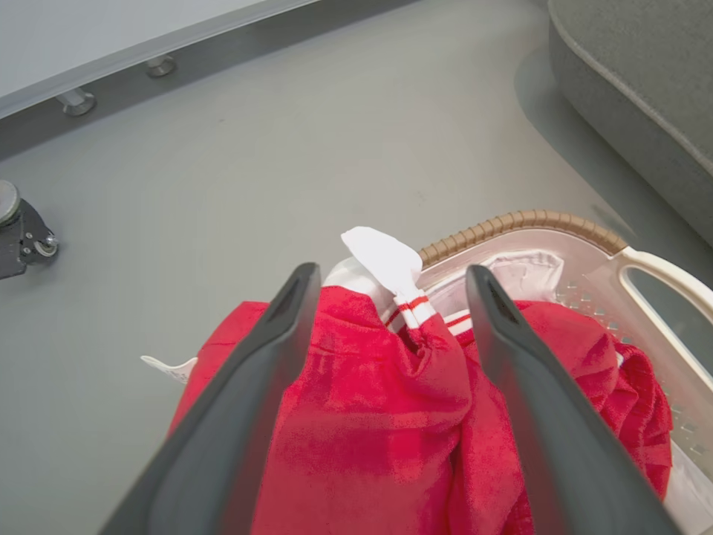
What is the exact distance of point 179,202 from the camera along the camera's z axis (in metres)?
0.396

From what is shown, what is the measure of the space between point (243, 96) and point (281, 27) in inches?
5.18

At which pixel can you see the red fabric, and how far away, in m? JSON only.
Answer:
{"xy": [382, 417], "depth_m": 0.164}

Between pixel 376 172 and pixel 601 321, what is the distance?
0.266m

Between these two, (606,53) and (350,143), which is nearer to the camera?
(606,53)

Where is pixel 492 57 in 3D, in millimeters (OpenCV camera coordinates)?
(188, -290, 472)

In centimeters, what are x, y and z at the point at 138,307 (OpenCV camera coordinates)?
(-20.6, 3.8, 35.5)

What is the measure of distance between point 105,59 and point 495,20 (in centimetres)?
50.9

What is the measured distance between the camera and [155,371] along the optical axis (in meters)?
0.333

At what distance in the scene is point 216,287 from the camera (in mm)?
361

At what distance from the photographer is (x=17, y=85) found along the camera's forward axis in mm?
369

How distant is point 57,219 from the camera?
1.277 ft

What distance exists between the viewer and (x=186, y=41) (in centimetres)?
42.2

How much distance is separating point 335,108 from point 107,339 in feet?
1.129

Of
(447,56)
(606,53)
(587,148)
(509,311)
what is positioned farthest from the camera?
(447,56)

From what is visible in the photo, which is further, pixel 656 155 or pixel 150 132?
pixel 150 132

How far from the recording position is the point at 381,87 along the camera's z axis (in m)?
0.452

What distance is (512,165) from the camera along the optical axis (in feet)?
1.336
